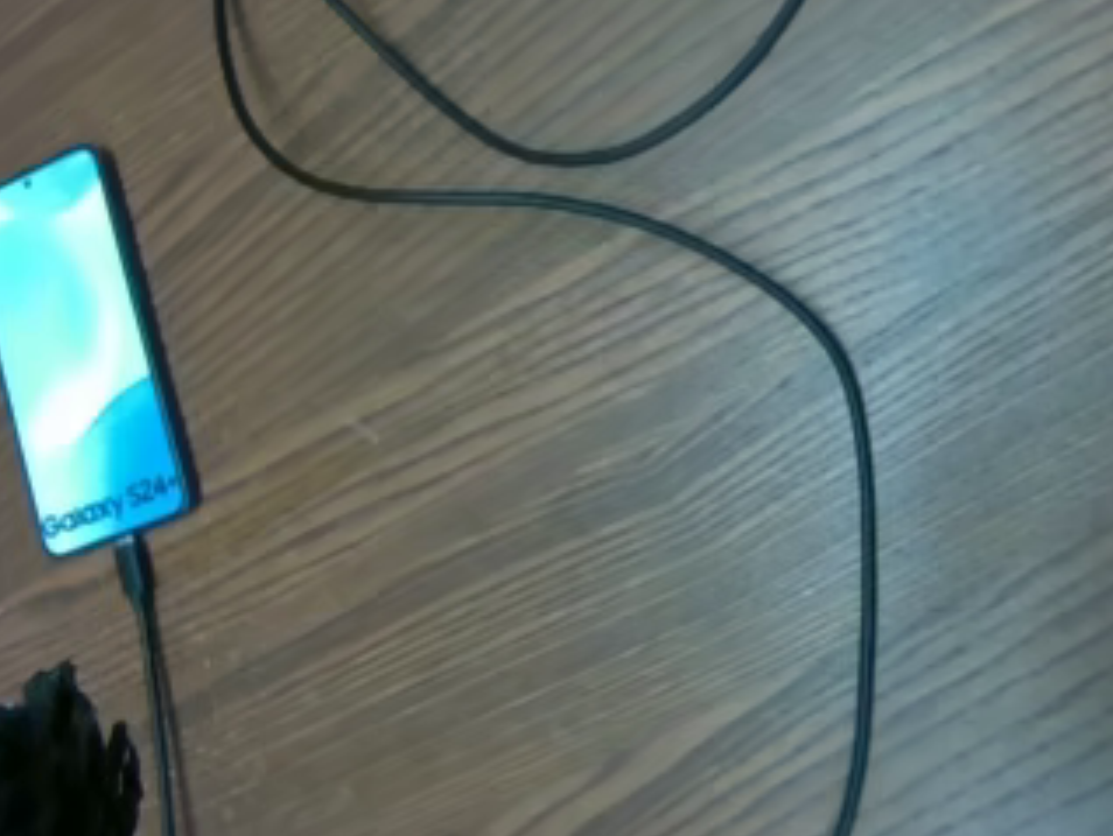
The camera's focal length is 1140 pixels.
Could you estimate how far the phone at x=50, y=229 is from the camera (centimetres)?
46.4
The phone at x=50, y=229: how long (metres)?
0.155
